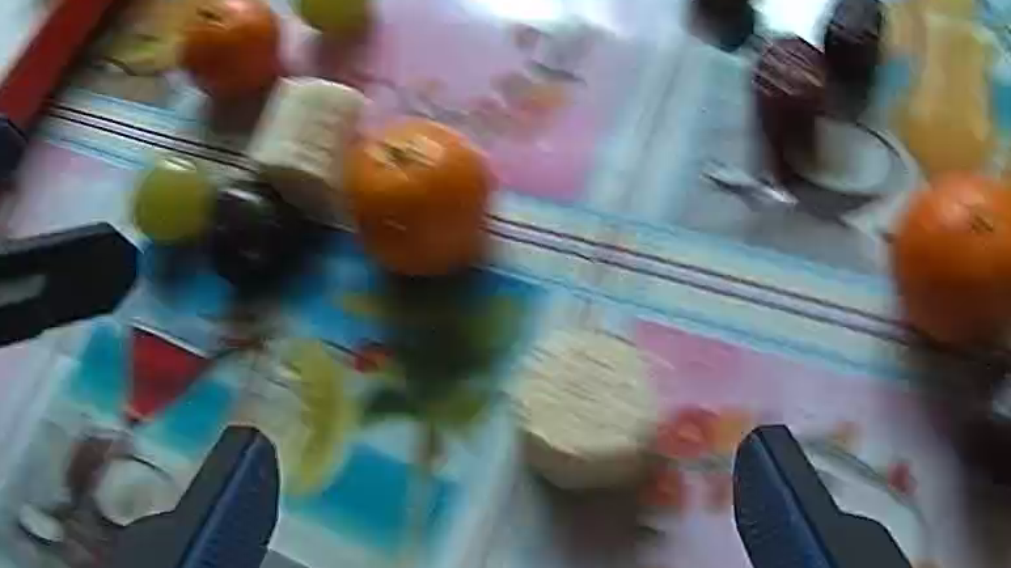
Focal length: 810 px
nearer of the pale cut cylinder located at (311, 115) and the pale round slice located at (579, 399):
the pale round slice
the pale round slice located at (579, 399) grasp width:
0.026 m
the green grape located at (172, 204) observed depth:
0.208 m
